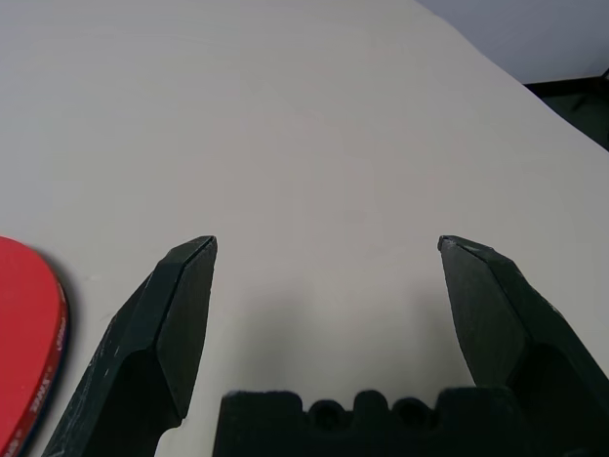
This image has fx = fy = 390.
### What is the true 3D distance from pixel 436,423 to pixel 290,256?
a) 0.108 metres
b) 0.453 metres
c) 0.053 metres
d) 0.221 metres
a)

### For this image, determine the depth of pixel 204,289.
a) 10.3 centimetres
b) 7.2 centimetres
a)

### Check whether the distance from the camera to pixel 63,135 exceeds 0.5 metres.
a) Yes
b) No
b)

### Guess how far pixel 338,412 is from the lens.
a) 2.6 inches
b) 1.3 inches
a)

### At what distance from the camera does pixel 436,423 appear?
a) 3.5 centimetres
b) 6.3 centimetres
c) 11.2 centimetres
b)

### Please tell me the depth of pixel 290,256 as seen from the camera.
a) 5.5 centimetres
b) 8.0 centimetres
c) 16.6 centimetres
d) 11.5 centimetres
c)

